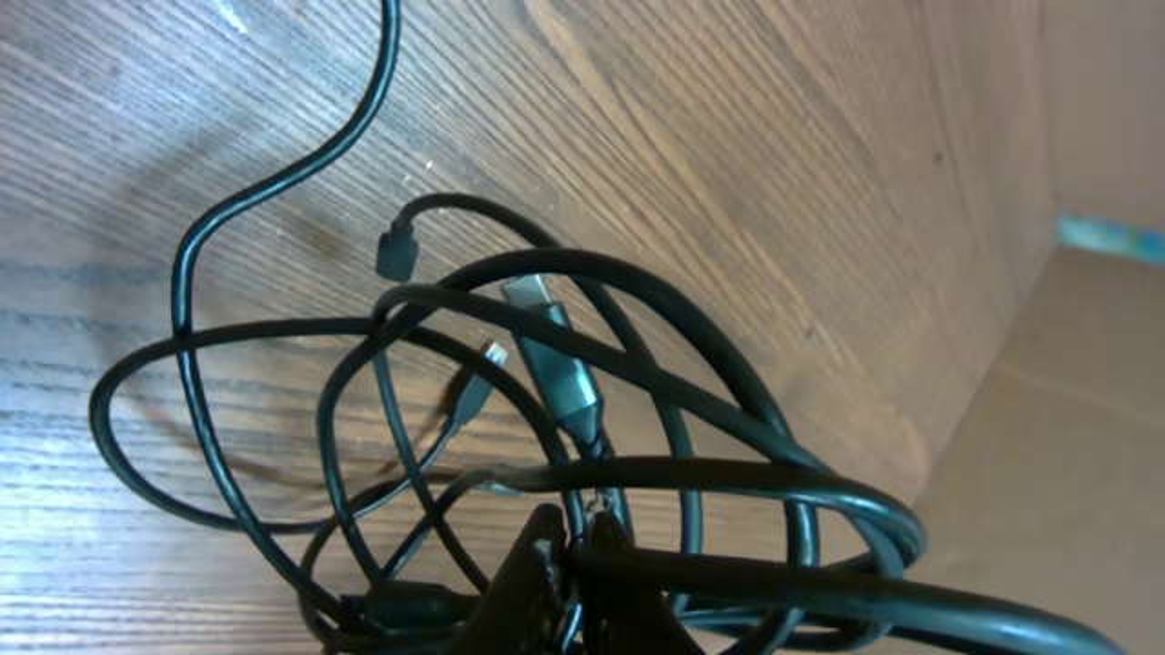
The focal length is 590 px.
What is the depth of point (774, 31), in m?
0.334
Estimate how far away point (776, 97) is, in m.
0.354
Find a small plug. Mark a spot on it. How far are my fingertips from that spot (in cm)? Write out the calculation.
Where the fingertips would meet: pixel (578, 537), depth ≈ 9.5 cm
Small plug: pixel (397, 248), depth ≈ 23.2 cm
Forward = object depth - fingertip depth = 23.2 - 9.5 = 13.7 cm
Right of the fingertips ≈ -7.2 cm
Down from the fingertips ≈ -6.5 cm
Straight-line distance = √(forward² + right² + down²) = √(13.7² + (-7.2)² + (-6.5)²) = 16.8 cm
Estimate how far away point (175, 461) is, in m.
0.214
